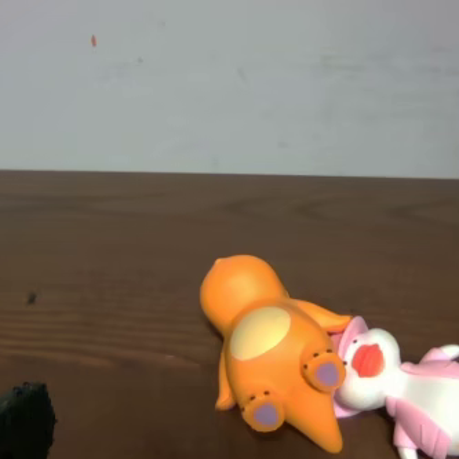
Should a centred tool travel away from or towards the right side of the frame to grab the white duck toy near column 429, row 392? Answer: towards
If the white duck toy near column 429, row 392 were pushed directly toward the centre of the photo, which way would it move in the image, right or left? Answer: left
